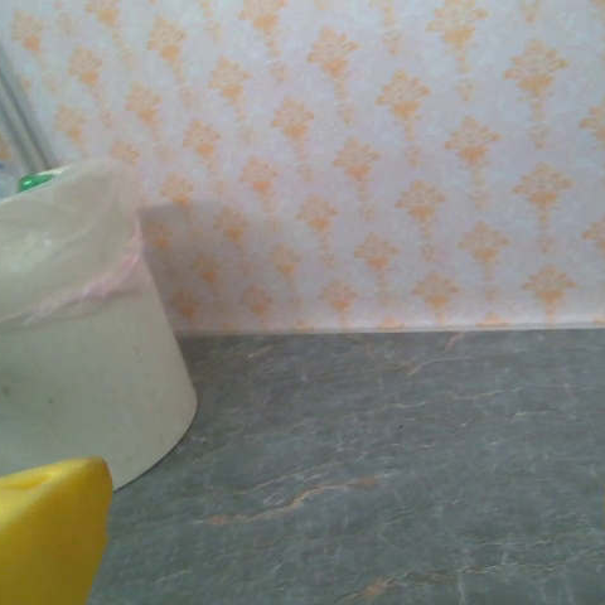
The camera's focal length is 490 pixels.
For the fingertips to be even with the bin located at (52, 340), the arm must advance 0.30 metres.
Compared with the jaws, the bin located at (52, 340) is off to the left.
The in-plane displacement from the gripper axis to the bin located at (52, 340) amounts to 0.27 metres left and 0.15 metres down.
